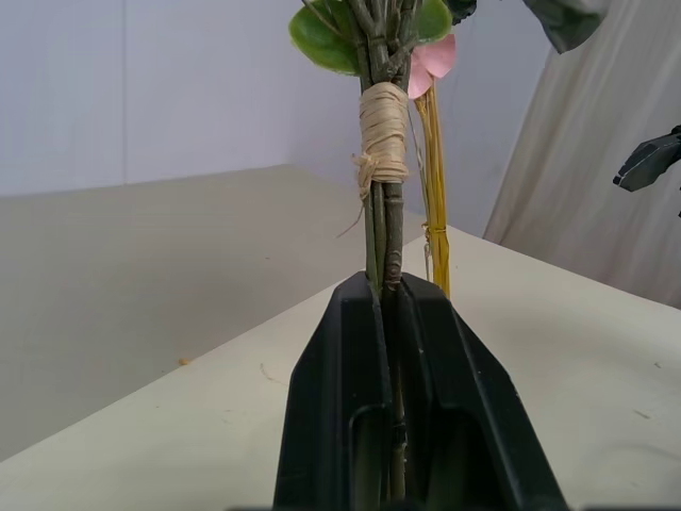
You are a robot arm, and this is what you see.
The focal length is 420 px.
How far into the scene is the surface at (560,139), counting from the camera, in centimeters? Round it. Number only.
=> 138
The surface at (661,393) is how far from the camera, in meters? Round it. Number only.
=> 0.43
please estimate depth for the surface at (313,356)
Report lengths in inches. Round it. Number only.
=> 3
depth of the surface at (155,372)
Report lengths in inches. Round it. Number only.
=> 12
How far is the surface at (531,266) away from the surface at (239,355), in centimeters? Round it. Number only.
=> 55
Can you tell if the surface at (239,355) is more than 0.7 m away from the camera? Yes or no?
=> no
